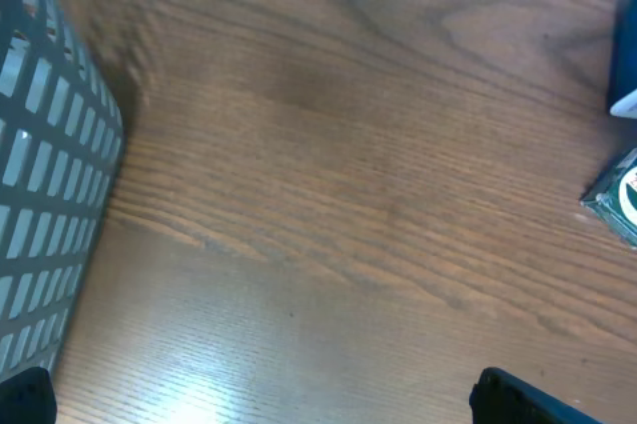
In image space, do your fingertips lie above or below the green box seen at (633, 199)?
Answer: below
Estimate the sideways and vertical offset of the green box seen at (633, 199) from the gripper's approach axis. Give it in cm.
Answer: 32 cm right, then 6 cm down
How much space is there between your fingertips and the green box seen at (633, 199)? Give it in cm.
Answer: 42 cm
